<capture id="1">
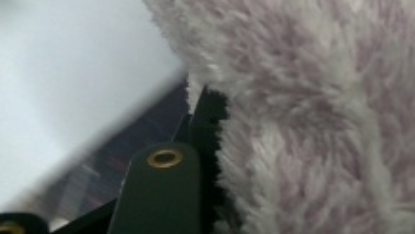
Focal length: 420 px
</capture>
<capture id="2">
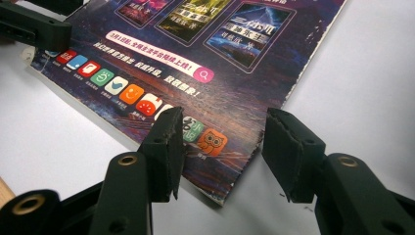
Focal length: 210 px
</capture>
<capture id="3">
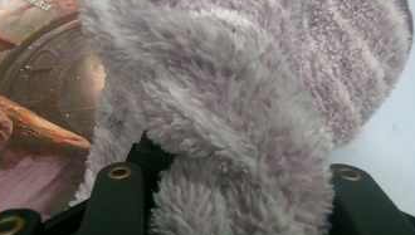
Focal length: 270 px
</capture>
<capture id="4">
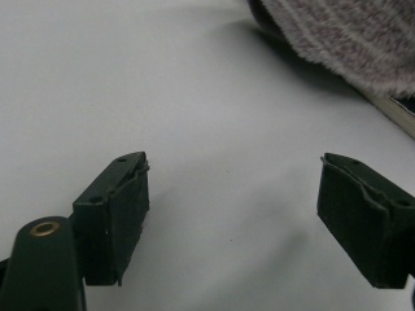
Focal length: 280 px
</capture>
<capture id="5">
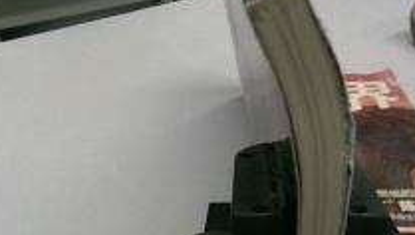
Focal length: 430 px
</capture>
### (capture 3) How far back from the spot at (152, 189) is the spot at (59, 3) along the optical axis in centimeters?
6.0 centimetres

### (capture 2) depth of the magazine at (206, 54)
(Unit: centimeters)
14.3 centimetres

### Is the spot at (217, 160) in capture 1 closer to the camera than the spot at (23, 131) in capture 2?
Yes

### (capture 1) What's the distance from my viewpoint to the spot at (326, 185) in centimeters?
6.2 centimetres

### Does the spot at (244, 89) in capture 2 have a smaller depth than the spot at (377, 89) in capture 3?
No

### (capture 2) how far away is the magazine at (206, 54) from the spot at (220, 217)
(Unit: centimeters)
10.0 centimetres

